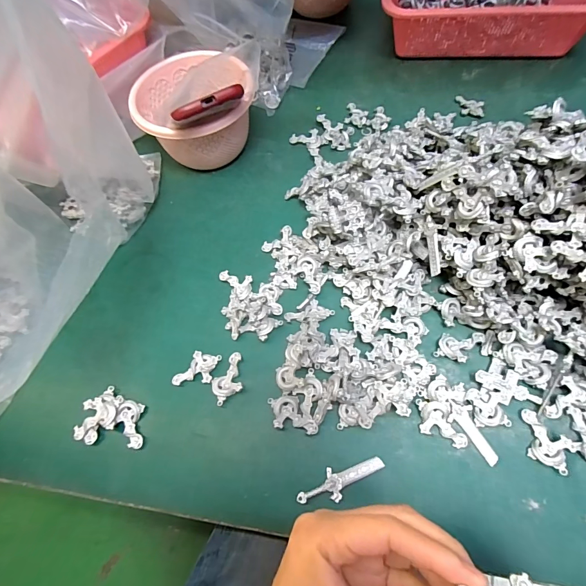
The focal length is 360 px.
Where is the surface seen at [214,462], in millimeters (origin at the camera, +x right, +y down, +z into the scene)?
(-72, 154, 328)

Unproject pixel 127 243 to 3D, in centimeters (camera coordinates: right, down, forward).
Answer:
(-20.3, -6.0, 44.0)

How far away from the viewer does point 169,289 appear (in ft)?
1.34

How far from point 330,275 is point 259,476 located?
208mm

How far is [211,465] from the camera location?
1.072 ft

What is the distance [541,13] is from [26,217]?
76.7cm

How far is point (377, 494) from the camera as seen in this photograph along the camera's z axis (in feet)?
0.99

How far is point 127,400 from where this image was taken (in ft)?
1.14

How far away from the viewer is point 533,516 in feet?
0.94

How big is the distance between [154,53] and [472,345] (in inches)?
20.04

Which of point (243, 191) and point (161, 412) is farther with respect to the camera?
point (243, 191)

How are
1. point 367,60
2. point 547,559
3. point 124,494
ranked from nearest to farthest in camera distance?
point 547,559
point 124,494
point 367,60

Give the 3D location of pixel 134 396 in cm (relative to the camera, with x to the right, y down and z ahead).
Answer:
(-15.7, 10.3, 35.6)

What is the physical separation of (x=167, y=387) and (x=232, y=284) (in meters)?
0.13

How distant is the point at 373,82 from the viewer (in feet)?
1.82

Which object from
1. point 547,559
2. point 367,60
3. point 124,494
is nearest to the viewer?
point 547,559

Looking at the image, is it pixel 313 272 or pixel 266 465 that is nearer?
pixel 266 465

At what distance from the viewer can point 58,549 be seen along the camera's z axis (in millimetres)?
941

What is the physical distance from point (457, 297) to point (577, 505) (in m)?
0.19

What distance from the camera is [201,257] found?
427 millimetres

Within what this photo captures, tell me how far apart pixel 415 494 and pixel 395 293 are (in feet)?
0.58

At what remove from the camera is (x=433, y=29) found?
0.56m

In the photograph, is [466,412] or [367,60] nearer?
[466,412]
